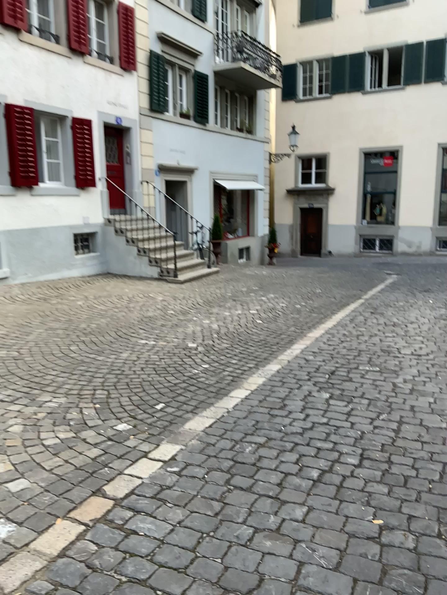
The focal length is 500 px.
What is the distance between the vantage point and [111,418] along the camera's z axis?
3217mm

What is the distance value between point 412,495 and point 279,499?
24.9 inches

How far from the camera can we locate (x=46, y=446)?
2.79 metres

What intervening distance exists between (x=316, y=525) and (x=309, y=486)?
32 cm

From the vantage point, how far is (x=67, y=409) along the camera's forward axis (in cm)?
334

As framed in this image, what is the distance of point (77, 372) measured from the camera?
4.15 metres

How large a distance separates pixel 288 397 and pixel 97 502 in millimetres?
1769

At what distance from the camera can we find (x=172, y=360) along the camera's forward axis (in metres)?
4.58

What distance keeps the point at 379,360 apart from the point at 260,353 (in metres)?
1.12

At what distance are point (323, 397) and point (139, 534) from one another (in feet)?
6.38

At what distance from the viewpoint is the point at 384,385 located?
391 centimetres

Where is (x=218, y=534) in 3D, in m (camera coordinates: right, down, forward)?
(-0.02, 0.99, 2.05)

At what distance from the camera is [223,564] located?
1.87 metres

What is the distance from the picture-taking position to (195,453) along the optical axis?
2.78 m

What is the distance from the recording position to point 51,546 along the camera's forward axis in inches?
78.1

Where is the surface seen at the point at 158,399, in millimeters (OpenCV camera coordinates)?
(-479, 754, 3588)

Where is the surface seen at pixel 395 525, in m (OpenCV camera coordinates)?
(0.73, 0.98, 2.11)
